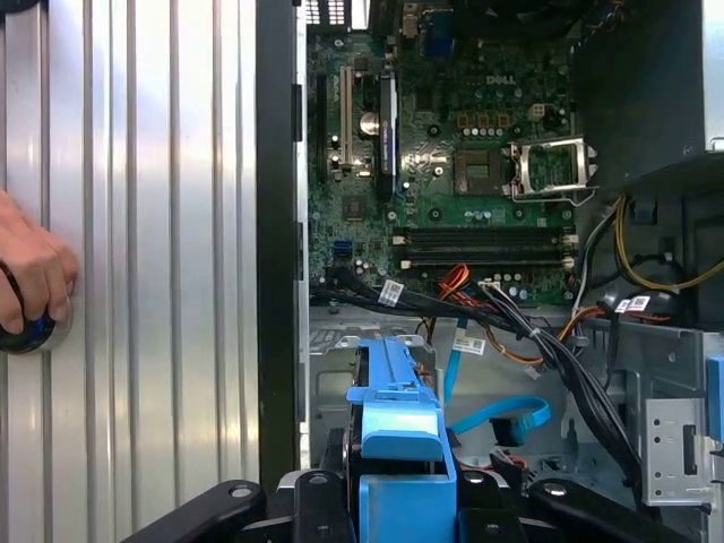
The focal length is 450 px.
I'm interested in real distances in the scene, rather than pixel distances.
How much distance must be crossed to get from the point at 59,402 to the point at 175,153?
25.3 centimetres

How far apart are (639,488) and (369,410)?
24.1 cm

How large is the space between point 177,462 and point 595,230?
16.99 inches

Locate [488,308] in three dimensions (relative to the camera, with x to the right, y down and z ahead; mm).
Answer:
(98, 24, 343)

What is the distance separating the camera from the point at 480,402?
413 mm

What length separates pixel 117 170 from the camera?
411 mm

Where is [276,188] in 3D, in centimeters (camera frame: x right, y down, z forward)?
(-4.4, -4.7, 23.8)

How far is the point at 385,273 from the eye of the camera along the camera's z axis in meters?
0.394

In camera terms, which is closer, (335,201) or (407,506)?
(407,506)

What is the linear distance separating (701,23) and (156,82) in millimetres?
420

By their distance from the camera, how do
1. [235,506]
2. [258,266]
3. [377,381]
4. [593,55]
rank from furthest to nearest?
[593,55] → [258,266] → [377,381] → [235,506]

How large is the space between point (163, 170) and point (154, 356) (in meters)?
0.172

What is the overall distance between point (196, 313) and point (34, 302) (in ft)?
0.410

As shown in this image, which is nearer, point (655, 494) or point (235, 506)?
point (235, 506)

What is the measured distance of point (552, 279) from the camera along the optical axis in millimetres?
399

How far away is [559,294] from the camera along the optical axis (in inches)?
15.72

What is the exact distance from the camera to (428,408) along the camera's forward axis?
0.121 metres

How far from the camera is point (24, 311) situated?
0.359 m

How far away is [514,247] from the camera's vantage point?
15.34 inches

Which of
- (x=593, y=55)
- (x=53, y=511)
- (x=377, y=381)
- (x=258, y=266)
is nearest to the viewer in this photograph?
(x=377, y=381)

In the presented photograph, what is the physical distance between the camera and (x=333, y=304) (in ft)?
1.295

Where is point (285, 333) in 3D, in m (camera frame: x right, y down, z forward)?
(-0.039, 0.030, 0.237)

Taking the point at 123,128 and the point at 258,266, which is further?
the point at 123,128
